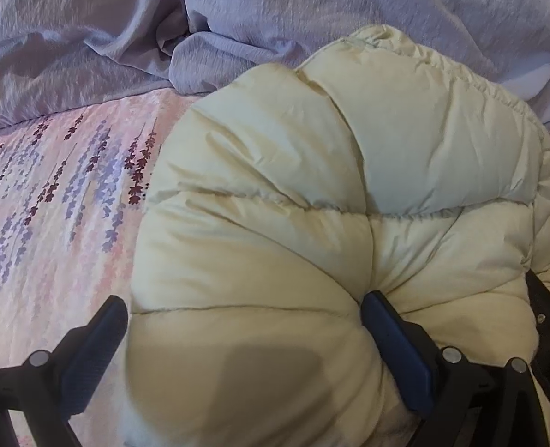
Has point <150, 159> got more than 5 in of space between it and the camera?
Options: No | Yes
Yes
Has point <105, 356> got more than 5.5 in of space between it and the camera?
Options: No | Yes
No
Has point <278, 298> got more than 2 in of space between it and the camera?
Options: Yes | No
Yes
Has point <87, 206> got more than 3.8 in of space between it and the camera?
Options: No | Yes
Yes
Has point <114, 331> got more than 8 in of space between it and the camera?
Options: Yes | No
No
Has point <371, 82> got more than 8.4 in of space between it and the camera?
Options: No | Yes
No
